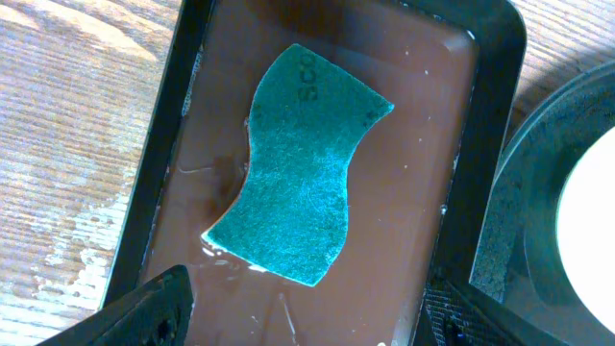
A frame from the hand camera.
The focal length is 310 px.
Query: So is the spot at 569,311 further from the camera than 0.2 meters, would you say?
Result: yes
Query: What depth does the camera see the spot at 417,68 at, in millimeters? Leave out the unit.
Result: 203
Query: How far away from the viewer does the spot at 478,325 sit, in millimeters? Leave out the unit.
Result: 69
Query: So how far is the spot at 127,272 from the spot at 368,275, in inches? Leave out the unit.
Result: 5.4
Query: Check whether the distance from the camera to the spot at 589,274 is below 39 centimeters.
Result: yes
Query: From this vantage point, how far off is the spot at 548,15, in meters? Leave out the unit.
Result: 0.236
